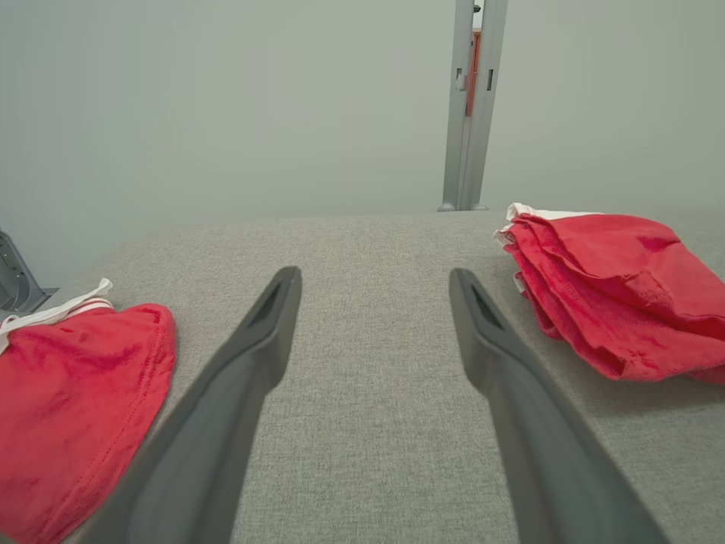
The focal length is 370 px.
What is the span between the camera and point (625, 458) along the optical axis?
0.650 ft

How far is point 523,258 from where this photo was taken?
26.0cm

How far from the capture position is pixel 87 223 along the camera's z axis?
80.2 centimetres

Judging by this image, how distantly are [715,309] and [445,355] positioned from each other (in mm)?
156

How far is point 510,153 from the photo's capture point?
712 millimetres

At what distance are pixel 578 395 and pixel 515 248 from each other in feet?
0.344

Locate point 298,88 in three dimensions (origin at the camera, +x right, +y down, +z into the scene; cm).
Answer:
(-11.5, -33.3, 65.7)

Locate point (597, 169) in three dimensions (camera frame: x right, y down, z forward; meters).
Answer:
(0.475, -0.207, 0.728)

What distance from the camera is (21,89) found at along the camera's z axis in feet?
2.115

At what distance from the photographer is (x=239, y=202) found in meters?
0.779

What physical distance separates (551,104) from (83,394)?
77.9cm

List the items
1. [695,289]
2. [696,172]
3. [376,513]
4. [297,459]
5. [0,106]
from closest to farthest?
[376,513]
[297,459]
[695,289]
[0,106]
[696,172]

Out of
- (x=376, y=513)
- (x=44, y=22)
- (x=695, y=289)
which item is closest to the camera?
(x=376, y=513)

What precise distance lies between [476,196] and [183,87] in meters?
0.601

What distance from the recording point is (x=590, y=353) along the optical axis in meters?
0.207

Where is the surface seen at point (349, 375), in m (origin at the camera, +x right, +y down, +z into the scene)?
(-0.008, 0.069, 0.250)

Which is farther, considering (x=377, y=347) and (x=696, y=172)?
(x=696, y=172)

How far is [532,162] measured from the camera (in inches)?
28.46

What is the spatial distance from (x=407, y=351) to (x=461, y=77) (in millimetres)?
579

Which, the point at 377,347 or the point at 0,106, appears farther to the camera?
the point at 0,106

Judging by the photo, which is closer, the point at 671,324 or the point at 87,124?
the point at 671,324

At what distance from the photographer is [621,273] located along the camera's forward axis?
225 mm

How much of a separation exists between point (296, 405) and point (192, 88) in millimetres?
649
